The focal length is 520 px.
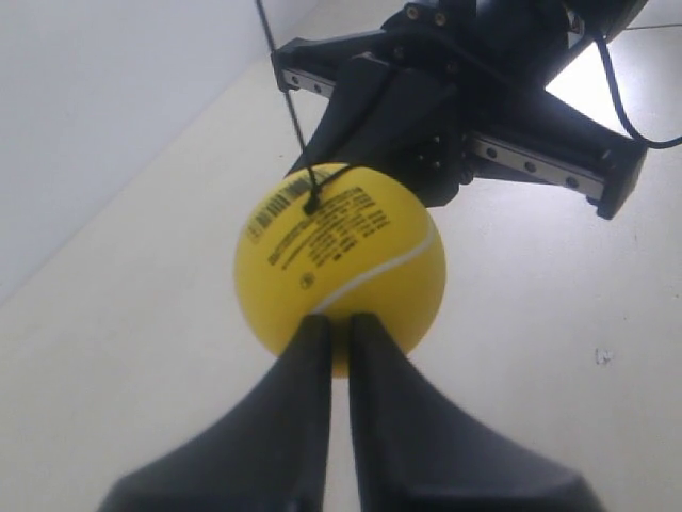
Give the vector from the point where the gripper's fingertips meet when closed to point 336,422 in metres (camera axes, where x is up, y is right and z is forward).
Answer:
(-0.078, -0.003, 0.185)

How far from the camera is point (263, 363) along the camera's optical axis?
0.346 meters

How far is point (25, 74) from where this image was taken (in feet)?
1.484

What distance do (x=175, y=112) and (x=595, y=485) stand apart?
1.859 ft

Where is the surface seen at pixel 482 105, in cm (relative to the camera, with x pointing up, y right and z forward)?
(4.6, 5.2, 19.1)

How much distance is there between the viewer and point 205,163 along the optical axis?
58.2 centimetres

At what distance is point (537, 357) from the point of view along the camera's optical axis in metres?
0.310

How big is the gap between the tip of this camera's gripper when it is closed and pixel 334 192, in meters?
0.044

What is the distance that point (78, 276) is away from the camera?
465 mm

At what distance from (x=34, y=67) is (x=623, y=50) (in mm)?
606

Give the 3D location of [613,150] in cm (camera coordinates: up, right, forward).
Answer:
(2.6, 8.8, 17.0)

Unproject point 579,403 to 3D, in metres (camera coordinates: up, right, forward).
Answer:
(-0.092, 0.129, 0.283)

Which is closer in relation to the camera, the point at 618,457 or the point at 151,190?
the point at 618,457

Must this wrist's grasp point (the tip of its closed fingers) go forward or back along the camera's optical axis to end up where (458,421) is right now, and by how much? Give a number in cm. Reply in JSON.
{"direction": "back", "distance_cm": 4.7}

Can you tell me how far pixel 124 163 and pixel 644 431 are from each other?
1.707 feet

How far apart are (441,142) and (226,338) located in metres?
0.240

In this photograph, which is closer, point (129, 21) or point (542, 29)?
point (542, 29)

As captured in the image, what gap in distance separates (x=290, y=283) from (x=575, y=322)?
258mm

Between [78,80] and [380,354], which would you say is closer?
[380,354]

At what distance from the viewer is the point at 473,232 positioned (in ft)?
1.335

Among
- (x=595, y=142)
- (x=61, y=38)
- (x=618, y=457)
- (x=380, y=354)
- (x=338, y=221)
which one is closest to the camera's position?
(x=380, y=354)

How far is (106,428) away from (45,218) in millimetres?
241

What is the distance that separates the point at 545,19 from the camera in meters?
0.197

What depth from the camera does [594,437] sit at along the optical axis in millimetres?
268

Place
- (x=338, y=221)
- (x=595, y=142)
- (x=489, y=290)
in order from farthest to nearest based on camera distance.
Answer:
(x=489, y=290), (x=595, y=142), (x=338, y=221)

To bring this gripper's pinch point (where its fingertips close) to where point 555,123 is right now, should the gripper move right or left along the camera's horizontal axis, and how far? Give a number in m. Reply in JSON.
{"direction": "right", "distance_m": 0.072}

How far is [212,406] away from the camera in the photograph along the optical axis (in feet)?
1.073
